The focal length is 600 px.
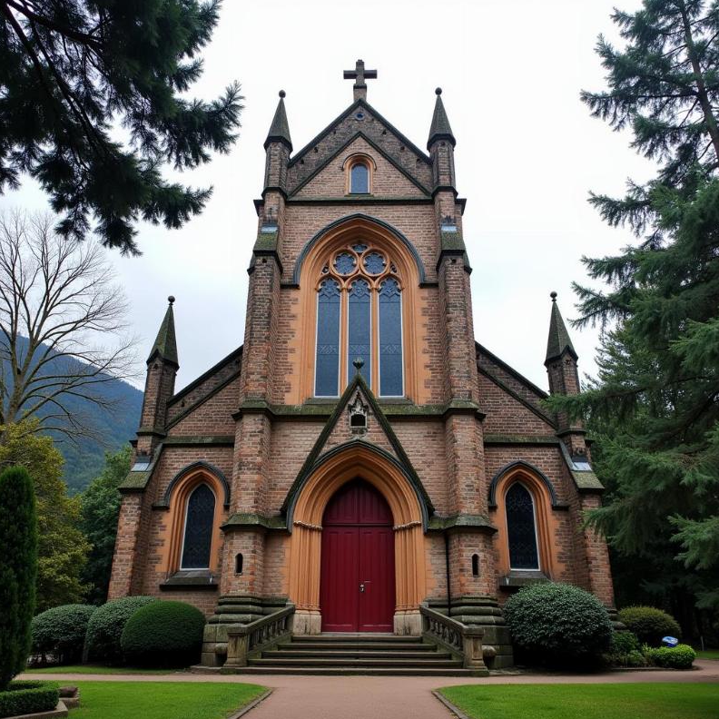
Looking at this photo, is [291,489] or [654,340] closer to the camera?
[654,340]

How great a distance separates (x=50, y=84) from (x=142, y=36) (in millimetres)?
1520

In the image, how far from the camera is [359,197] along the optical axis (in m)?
19.3

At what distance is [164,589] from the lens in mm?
15382

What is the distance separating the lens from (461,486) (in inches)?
578

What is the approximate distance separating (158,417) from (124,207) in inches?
413

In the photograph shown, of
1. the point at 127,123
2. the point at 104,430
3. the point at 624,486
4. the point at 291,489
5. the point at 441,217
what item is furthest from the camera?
the point at 104,430

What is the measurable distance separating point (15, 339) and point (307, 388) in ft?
43.0

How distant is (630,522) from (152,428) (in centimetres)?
1270

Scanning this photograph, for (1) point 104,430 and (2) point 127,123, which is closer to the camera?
(2) point 127,123

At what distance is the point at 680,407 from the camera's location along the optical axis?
995cm

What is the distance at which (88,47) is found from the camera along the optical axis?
695 cm

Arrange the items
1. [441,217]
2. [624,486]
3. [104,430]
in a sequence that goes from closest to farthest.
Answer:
[624,486] → [441,217] → [104,430]

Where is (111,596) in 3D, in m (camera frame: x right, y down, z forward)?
(-6.16, 5.89, 14.91)

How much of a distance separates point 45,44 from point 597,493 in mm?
14747

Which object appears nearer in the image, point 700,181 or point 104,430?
point 700,181

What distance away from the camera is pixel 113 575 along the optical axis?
49.3 ft

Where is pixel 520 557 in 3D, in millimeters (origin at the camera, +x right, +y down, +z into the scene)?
(4294, 5286, 16030)

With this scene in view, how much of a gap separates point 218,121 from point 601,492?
42.9 ft

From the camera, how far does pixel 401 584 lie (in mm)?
14752

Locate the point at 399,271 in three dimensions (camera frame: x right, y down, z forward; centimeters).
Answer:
(126, -273, 1872)

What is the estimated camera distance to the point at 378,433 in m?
15.6

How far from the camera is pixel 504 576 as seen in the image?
51.1 feet
